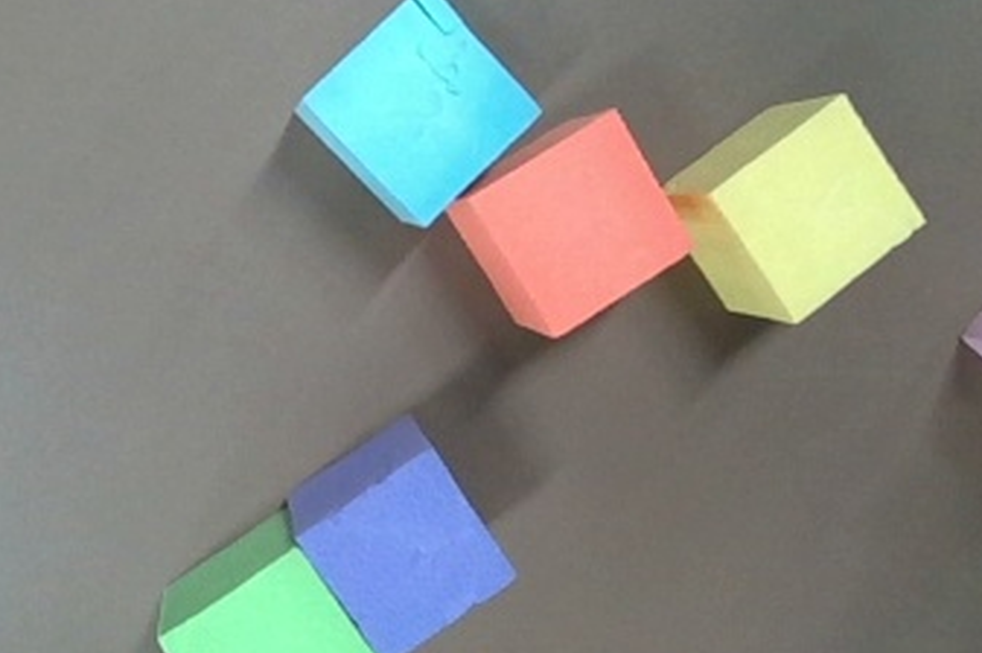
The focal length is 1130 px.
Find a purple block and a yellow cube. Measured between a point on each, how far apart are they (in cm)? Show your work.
Purple block: at (386, 529), depth ≈ 40.1 cm
Yellow cube: at (794, 202), depth ≈ 41.1 cm
Difference in the image plane ≈ 18.9 cm
Depth difference = 41.1 − 40.1 = 1.0 cm
Total distance = √(difference in the image plane² + depth difference²) = √(18.9² + 1.0²) = 18.9 cm
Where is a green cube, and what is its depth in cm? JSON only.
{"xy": [257, 636], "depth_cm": 39.8}
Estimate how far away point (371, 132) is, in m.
0.389
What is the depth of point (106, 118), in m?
0.433
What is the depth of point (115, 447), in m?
0.445
